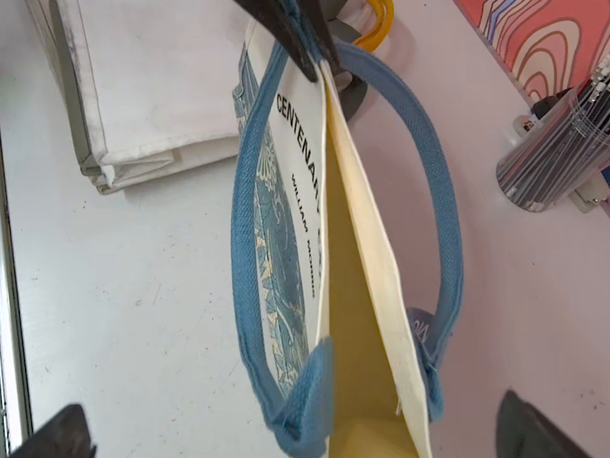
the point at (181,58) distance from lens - 0.497 m.
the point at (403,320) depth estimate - 0.179 m.
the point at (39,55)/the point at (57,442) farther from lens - The point at (39,55).
